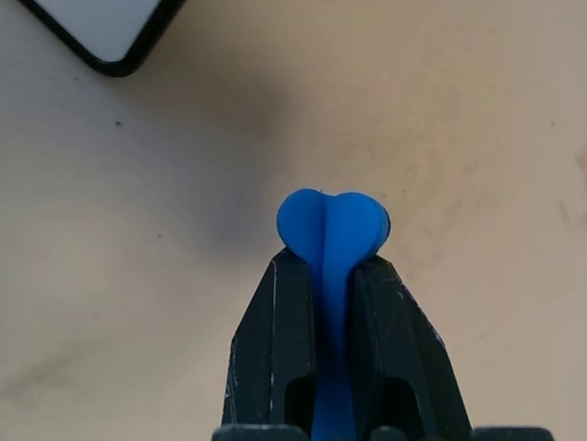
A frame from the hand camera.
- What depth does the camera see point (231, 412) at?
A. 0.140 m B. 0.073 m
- B
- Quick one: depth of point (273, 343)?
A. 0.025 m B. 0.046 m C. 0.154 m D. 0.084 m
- D
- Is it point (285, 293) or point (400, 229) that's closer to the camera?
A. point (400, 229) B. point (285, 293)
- B
